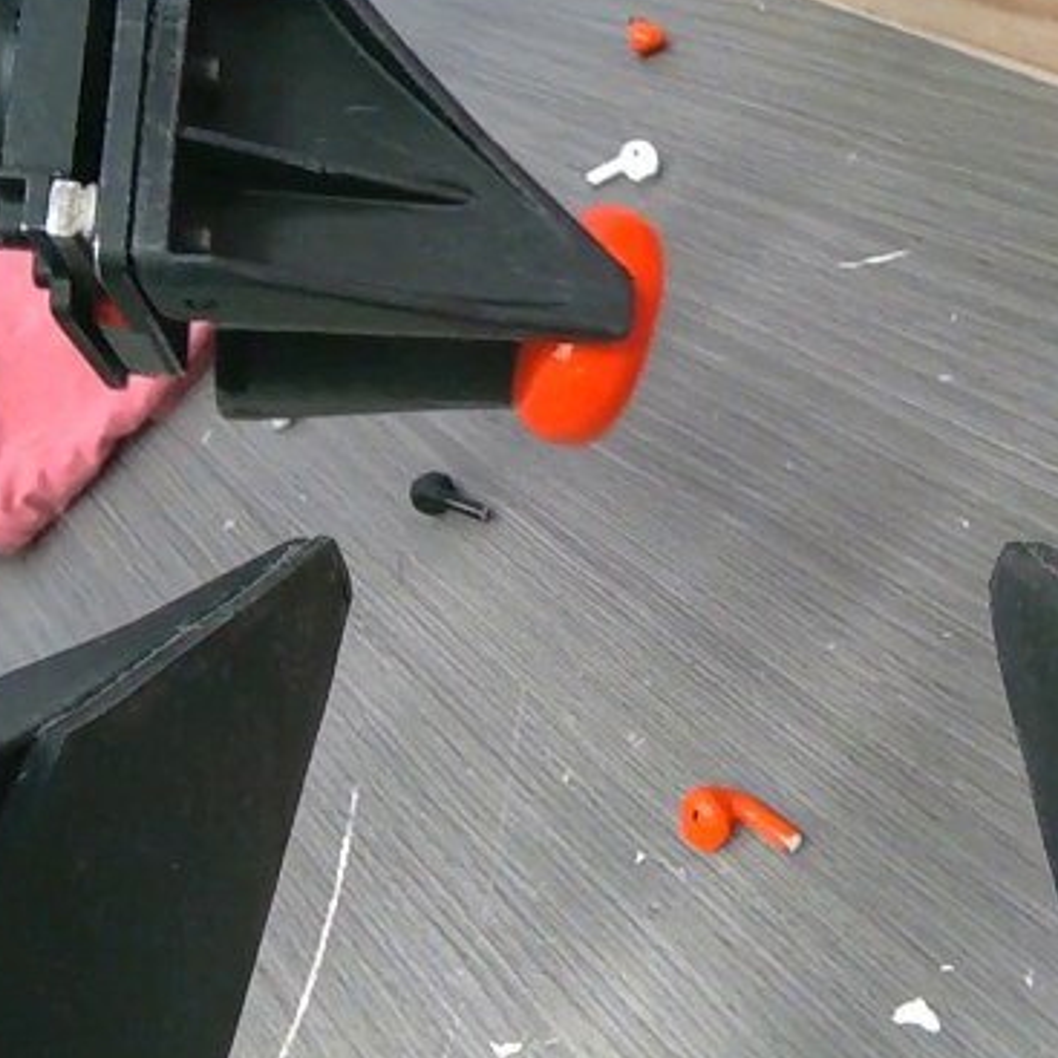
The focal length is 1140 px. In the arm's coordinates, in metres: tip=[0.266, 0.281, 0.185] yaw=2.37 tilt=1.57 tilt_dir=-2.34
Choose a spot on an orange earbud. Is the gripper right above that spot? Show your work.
Orange earbud: at (710, 808)
Spot straight below the gripper: (914, 929)
Error right in the image: about -0.048 m
Error up in the image: about 0.032 m
Image right, in the arm's axes = (cos(yaw), sin(yaw)) = (cos(2.37), sin(2.37)) = (-0.717, 0.697)
Image up, in the arm's axes = (-sin(yaw), cos(yaw)) = (-0.697, -0.717)
Move = error right * image right + error up * image up = -0.048 * (-0.717, 0.697) + 0.032 * (-0.697, -0.717) = (0.012, -0.056) m
Goal = tip + move = (0.266, 0.281) + (0.012, -0.056) = (0.278, 0.225) m
Distance to move = sqrt(0.012^2 + (-0.056)^2) = 0.057 m
Lined up (within 0.02 m)? 0.057 >= 0.02, so no
